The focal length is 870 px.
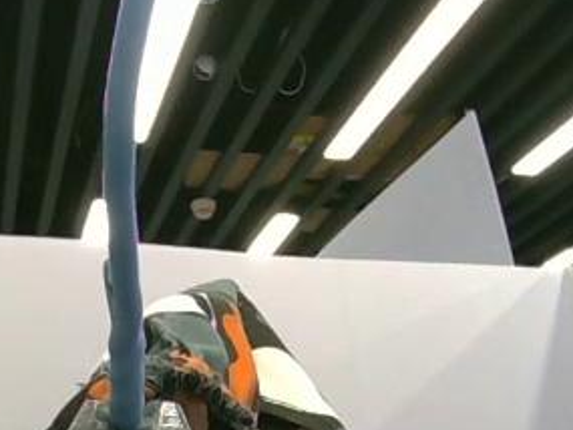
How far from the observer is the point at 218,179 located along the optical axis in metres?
3.324

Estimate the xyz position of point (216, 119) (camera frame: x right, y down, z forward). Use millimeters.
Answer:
(-247, -318, 3011)

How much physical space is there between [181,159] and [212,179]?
0.231 meters

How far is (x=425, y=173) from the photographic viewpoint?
54.87 inches

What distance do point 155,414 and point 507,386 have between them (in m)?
0.950

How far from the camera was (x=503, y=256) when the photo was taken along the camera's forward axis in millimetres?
1197

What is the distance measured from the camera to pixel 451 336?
3.371ft

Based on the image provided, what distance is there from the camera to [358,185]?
3565 millimetres

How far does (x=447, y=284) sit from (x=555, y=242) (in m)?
2.974

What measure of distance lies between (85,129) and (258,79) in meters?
0.630

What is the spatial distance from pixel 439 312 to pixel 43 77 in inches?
79.39

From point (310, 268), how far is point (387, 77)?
5.735 ft

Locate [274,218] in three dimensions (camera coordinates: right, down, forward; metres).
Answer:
(-0.060, 0.018, 3.644)

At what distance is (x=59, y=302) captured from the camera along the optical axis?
0.886 meters

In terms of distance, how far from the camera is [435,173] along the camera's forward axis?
4.501ft

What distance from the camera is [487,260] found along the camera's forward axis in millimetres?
1220

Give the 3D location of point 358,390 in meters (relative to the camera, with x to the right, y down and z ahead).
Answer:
(0.078, 0.195, 0.963)

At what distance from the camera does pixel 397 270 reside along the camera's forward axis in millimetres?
1042
